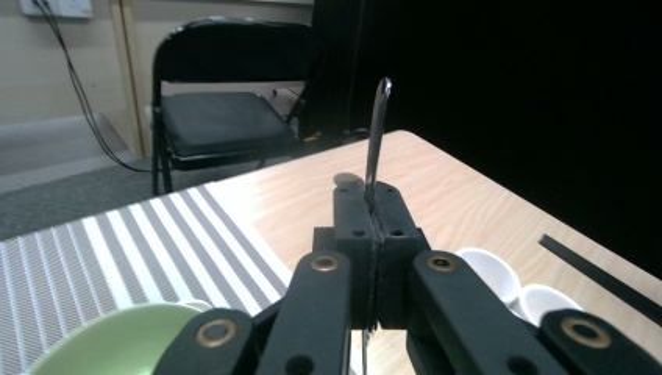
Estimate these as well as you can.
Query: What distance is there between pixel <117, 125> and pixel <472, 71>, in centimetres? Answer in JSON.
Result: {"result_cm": 149.0}
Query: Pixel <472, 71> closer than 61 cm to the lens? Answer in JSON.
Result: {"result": false}
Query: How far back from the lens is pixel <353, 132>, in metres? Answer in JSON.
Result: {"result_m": 1.725}
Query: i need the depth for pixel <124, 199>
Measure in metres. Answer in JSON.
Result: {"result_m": 1.256}
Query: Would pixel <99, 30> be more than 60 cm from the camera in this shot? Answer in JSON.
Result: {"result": true}
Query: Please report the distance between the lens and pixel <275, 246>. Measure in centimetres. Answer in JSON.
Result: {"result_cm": 38.4}
